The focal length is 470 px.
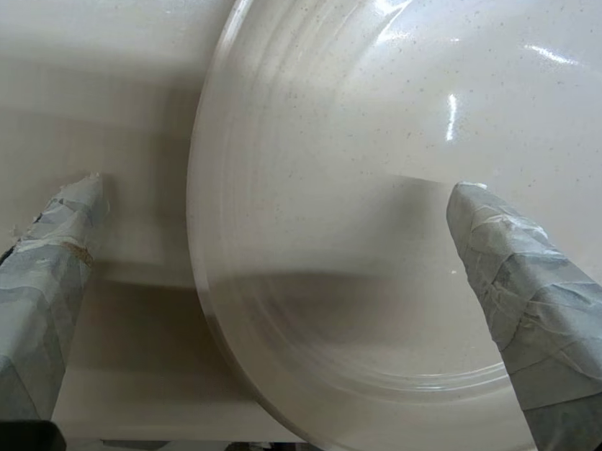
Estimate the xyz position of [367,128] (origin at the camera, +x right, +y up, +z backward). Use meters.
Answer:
(0.020, 0.030, -0.148)

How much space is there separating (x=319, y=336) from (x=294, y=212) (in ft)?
0.141

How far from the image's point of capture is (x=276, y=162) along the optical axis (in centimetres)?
14.2

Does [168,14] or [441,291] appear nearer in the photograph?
[168,14]

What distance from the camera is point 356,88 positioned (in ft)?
0.470

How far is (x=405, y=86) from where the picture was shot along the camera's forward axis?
0.147 m

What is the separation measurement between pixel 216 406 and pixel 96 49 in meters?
0.124

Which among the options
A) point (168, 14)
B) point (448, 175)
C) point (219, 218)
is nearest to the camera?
point (168, 14)

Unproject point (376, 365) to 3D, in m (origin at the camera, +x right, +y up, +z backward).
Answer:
(0.025, -0.047, -0.164)

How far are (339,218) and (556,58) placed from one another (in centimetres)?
8.6

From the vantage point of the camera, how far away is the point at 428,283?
0.540 ft

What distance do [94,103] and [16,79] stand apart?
0.020m

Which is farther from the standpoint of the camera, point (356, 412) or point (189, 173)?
point (356, 412)

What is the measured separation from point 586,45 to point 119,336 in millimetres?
177

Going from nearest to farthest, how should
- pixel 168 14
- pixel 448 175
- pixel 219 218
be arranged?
1. pixel 168 14
2. pixel 219 218
3. pixel 448 175

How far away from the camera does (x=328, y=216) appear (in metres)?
0.150

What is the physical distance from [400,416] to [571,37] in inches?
5.28

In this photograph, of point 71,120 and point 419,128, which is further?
point 419,128

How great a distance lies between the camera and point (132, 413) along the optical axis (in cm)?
15.9

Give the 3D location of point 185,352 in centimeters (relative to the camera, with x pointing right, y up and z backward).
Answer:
(-4.0, -4.3, -15.6)

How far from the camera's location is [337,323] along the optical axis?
0.519 feet

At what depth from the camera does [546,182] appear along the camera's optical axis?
16.8 centimetres

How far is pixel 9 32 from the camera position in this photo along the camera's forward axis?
10.7 cm
